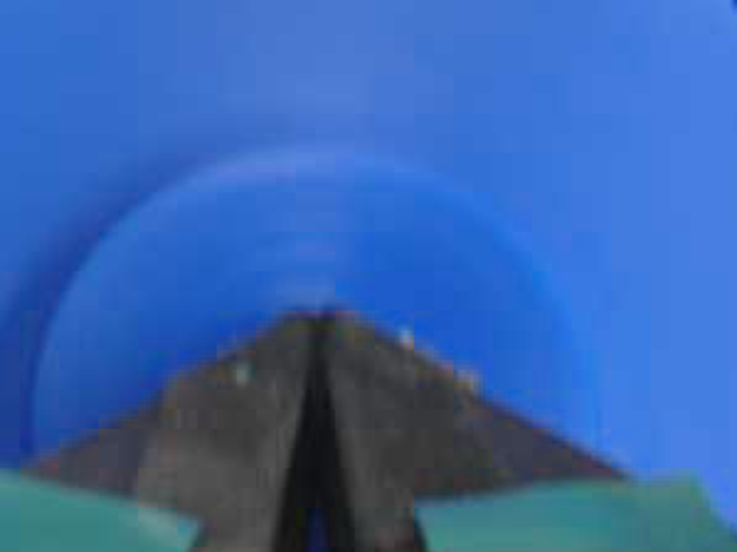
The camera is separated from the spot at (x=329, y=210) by 6.2 in.
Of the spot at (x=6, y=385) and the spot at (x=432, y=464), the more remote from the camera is the spot at (x=6, y=385).
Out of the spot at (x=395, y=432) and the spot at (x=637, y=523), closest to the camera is the spot at (x=637, y=523).
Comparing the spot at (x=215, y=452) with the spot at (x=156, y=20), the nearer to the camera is the spot at (x=215, y=452).
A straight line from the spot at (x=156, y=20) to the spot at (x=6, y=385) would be 1.6 in long.
